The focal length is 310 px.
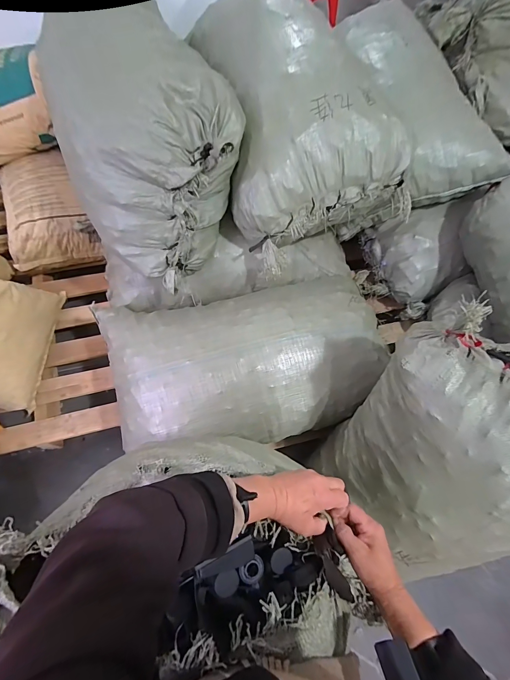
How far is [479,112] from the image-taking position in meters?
1.070

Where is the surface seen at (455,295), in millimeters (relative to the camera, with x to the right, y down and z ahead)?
(686, -146, 1108)

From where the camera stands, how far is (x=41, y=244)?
1161 millimetres

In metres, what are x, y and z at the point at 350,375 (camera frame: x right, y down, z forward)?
(0.254, 0.098, 0.845)

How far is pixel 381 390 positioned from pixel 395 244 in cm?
72.8

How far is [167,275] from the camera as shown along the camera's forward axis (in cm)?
83.7

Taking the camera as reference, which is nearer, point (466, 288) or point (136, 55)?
point (136, 55)

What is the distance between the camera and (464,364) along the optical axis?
545 millimetres

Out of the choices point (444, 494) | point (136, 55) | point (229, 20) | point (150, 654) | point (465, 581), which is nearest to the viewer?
point (150, 654)

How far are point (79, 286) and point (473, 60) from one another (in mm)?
1609

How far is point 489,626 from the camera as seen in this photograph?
3.408ft

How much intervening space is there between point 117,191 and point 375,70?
3.249 ft

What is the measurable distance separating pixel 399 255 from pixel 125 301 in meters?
0.981

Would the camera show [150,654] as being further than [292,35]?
No

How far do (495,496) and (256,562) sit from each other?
0.419 meters

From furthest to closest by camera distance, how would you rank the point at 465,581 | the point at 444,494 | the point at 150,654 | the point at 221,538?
the point at 465,581, the point at 444,494, the point at 221,538, the point at 150,654

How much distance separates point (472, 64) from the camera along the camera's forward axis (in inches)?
42.40

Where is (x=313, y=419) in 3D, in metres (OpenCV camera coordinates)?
(0.162, 0.223, 0.865)

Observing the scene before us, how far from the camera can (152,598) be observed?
0.198m

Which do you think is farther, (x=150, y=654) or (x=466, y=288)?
(x=466, y=288)

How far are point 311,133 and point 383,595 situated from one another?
88.6cm

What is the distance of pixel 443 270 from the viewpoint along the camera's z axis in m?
1.179

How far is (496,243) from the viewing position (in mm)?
953
